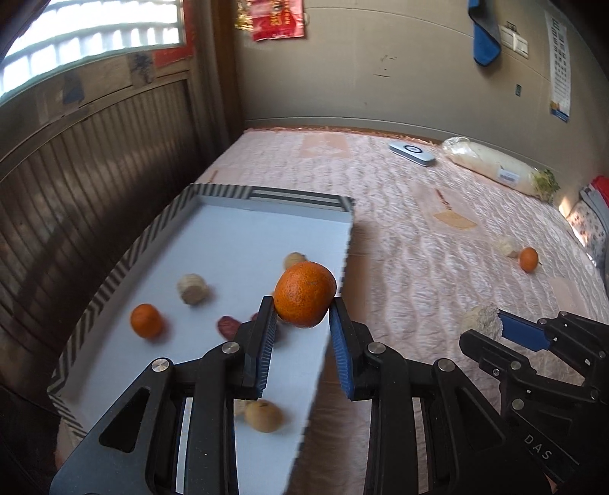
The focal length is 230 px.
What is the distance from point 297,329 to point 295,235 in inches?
4.45

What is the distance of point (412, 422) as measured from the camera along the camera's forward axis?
4.4 cm

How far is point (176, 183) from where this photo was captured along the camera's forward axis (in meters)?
0.49

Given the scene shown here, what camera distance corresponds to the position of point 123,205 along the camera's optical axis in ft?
1.09

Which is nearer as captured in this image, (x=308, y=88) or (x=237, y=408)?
(x=237, y=408)

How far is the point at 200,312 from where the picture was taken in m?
0.20

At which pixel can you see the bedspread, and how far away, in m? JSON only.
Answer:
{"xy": [419, 236], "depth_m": 0.261}

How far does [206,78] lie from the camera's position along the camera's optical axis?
1.656ft

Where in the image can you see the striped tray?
(126,251)

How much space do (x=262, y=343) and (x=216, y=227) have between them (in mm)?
225

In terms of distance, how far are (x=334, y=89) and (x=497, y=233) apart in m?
0.63

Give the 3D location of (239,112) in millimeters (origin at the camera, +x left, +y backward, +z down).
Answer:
(206, -676, -457)

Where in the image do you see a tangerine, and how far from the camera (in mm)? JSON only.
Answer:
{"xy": [305, 293], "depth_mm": 104}

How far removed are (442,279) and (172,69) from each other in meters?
0.64

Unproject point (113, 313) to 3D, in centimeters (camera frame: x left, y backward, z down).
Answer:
(20.0, -18.4, 6.9)

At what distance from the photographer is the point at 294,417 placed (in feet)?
0.44

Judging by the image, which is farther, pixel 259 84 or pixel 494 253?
pixel 259 84

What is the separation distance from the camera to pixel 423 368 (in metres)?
0.07

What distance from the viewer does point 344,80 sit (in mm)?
588

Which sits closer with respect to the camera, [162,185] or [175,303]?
[175,303]
